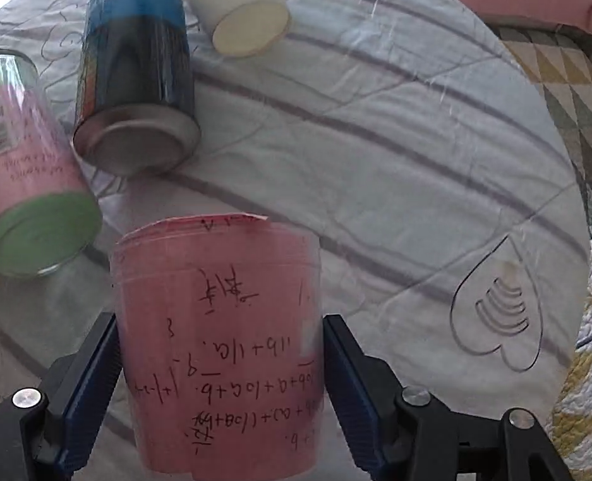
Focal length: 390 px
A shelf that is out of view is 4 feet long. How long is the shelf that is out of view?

4 feet

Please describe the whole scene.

A black gripper reaches over a pale, rounded surface with dark stripes and line drawings, with a pink, cup-like object covered in handwriting between its jaws. A few other cylindrical items sit toward the upper left, including a dark one with blue on it and a pink one with a green end. A patterned fabric with triangles shows at the right edge.

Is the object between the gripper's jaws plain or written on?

It is written on, with dark handwritten marks across it.

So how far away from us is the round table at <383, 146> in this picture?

Roughly 21.5cm from the viewpoint.

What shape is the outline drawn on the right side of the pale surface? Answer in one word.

Heart

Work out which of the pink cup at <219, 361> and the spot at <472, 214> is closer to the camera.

That's the pink cup at <219, 361>.

